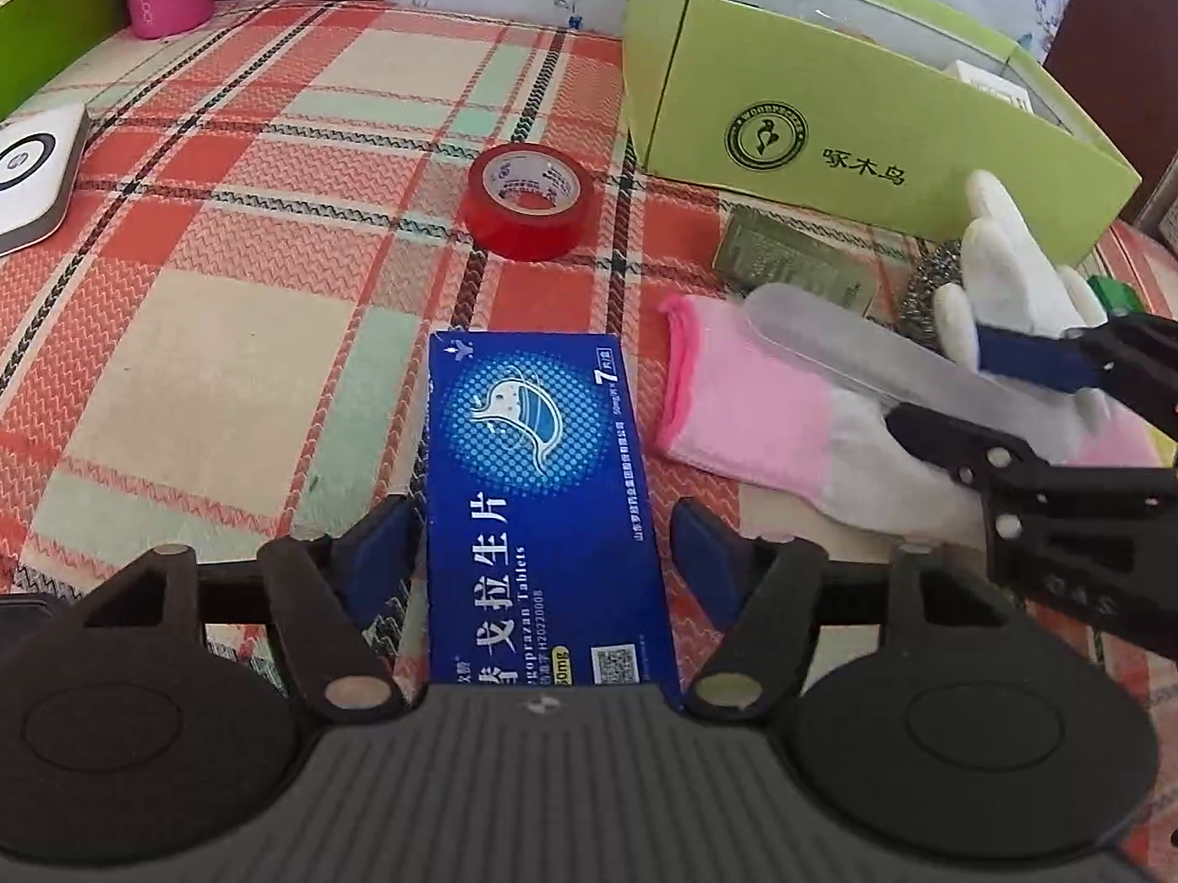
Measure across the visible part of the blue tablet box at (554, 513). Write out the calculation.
Actual size ≈ 5.2 cm
Edge pixels: (423, 520), (650, 509)
Apparent size = √((650 − 423)² + (520 − 509)²) = 227 px
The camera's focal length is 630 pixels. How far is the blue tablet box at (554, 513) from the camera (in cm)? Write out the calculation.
Distance = focal length × actual size ÷ apparent size = 630 × 5.2 ÷ 227 = 14.4 cm
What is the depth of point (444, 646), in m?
0.120
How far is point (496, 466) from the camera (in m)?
0.144
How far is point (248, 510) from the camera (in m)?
0.153
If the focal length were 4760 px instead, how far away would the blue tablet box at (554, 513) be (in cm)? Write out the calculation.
Distance = focal length × actual size ÷ apparent size = 4760 × 5.2 ÷ 227 = 109.0 cm
